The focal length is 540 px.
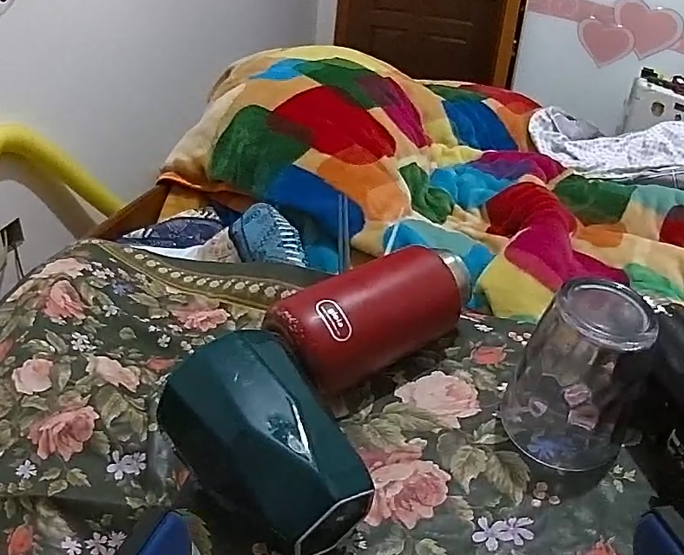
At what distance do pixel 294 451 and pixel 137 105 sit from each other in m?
1.555

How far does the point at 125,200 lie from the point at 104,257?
1.097 metres

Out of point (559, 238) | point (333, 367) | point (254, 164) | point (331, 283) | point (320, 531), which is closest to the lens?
point (320, 531)

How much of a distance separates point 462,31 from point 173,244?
7.391 feet

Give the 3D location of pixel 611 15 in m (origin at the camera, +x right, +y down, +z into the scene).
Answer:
(0.962, -1.043, 1.668)

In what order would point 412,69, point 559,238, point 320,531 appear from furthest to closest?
point 412,69 > point 559,238 > point 320,531

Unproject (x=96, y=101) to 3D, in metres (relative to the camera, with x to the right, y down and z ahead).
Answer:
(-0.680, -0.501, 1.313)

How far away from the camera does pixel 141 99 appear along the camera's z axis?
1503 millimetres

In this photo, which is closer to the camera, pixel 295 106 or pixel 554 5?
pixel 295 106

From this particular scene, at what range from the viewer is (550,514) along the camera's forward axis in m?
0.223

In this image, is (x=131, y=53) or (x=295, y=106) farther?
(x=131, y=53)

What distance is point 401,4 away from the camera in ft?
8.047

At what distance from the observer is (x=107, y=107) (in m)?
1.359

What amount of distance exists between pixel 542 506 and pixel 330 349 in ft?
0.428

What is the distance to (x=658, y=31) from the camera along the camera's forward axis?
5.309 ft

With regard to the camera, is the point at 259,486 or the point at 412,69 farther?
the point at 412,69

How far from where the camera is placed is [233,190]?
0.717m

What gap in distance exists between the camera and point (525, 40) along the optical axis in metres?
1.842

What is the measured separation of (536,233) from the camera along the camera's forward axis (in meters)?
0.571

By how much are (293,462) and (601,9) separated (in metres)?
2.088

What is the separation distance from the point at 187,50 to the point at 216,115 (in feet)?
3.500

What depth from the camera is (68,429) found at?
302 millimetres

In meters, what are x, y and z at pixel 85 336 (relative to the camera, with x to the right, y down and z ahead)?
(-0.213, 0.041, 0.404)
